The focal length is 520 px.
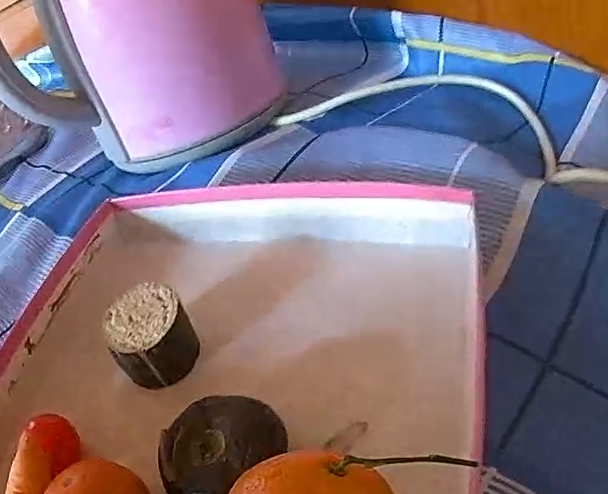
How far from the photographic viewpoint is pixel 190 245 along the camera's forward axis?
0.261m

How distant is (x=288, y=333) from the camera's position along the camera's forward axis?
0.203 m

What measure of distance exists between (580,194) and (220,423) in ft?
0.640

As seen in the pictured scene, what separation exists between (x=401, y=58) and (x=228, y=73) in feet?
0.520

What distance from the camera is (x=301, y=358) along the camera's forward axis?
0.632 feet

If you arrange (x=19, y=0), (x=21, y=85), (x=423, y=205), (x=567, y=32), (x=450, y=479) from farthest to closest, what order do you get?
(x=19, y=0), (x=567, y=32), (x=21, y=85), (x=423, y=205), (x=450, y=479)

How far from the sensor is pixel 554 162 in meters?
0.271

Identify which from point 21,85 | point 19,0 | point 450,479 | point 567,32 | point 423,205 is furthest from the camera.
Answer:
point 19,0

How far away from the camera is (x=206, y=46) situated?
31.0 cm

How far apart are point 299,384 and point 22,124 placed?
1.511 ft

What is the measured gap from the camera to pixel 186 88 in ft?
1.035

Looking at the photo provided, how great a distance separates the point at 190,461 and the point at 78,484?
0.036 metres

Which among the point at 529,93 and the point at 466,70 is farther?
the point at 466,70

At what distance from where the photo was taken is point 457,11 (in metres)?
0.383

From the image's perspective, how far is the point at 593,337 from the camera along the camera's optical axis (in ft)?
0.593

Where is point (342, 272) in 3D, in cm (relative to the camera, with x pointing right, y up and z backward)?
(1.7, -1.1, -22.3)

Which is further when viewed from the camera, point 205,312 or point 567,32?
point 567,32

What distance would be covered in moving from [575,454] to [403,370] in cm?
6.9

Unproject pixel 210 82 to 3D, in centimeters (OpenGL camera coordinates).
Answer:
(-5.9, 11.0, -32.0)

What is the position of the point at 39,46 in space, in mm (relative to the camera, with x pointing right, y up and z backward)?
(-433, 372, -749)

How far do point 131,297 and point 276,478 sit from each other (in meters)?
0.123

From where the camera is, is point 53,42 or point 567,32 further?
point 567,32

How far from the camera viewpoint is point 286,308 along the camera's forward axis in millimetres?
214
